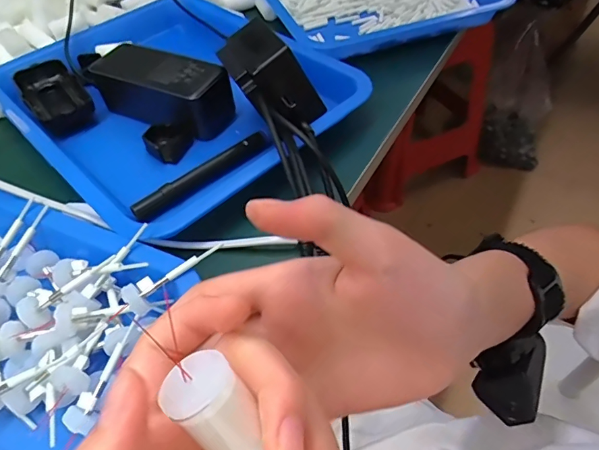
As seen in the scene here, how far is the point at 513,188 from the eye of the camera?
1410 millimetres

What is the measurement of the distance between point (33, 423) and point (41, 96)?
0.344m

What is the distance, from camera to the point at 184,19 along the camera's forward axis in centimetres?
53.6

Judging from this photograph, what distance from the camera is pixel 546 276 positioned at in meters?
0.259

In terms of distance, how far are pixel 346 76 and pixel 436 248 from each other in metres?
1.048

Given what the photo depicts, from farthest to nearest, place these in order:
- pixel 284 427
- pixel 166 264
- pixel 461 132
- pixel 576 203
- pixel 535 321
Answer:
pixel 576 203 > pixel 461 132 > pixel 166 264 > pixel 535 321 > pixel 284 427

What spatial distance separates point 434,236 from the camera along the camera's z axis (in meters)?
1.354

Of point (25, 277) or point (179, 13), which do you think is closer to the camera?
point (25, 277)

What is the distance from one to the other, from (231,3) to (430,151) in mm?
857

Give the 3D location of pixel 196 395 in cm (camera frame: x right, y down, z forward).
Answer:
(-2.8, 4.7, 12.1)

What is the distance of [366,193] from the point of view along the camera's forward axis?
128.2cm

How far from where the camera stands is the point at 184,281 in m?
0.273

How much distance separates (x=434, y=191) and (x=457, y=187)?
0.082m

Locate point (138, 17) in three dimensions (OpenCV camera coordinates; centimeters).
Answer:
(-20.0, -25.7, 55.0)

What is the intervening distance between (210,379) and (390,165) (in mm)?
1183

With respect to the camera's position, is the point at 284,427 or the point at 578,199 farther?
the point at 578,199

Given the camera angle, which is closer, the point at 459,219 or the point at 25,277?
the point at 25,277

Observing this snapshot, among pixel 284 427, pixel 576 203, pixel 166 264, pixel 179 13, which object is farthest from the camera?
pixel 576 203

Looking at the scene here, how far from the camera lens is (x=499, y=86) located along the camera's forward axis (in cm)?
126.2

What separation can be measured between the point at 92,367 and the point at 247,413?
7.45 inches

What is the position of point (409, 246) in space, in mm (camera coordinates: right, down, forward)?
(43, 9, 172)

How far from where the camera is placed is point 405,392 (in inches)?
7.70

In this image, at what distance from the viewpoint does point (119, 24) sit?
0.549 m
